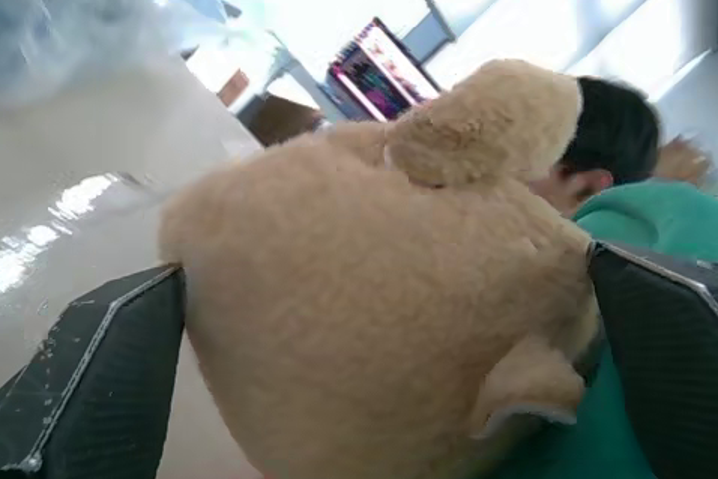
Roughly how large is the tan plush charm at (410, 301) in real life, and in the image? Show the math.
Physical size ≈ 7.2 cm
Edges: (206, 381), (584, 234)
Size in the image = sqrt((584 - 206)^2 + (381 - 234)^2) = 406 px
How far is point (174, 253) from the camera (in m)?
0.106
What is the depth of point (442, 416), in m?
0.095
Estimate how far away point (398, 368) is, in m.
0.095
